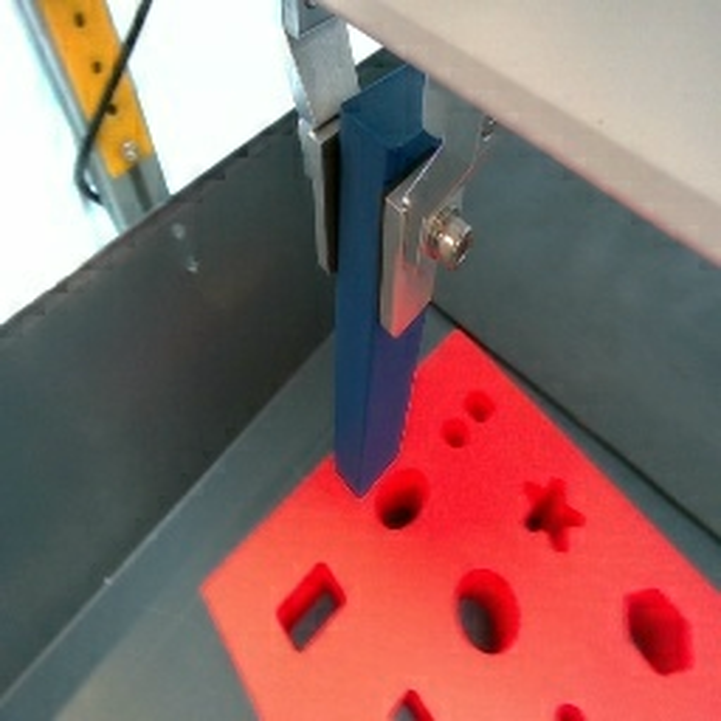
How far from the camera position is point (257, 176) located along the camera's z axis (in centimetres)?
31.0

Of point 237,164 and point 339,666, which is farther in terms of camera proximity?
point 237,164

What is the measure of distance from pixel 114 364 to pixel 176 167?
0.438 ft

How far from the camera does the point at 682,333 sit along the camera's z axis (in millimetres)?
317

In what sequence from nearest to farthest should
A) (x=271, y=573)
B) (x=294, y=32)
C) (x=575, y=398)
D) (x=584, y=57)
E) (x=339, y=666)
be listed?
(x=584, y=57), (x=294, y=32), (x=339, y=666), (x=271, y=573), (x=575, y=398)

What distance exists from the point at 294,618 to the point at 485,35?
272mm

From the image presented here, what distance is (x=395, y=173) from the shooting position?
0.121 metres

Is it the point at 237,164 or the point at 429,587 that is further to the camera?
the point at 237,164

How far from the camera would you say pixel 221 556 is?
0.316 metres

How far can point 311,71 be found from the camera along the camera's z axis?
0.395 ft

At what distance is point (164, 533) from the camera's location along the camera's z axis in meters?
0.324

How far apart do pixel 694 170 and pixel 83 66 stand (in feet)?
0.983

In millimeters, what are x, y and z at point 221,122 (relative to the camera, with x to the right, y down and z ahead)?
(-109, -149, 364)

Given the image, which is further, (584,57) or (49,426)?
(49,426)

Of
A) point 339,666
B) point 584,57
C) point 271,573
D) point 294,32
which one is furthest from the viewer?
point 271,573

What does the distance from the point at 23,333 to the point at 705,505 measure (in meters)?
0.450

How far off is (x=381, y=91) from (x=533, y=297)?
285 millimetres

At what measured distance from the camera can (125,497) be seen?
0.302 m

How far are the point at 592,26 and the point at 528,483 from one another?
260 mm

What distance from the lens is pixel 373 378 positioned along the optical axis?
0.177 meters

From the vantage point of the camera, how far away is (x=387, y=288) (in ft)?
0.464

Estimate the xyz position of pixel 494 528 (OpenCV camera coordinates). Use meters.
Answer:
(0.089, 0.078, 0.273)

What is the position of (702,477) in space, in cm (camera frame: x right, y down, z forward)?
(25.4, 6.3, 31.6)
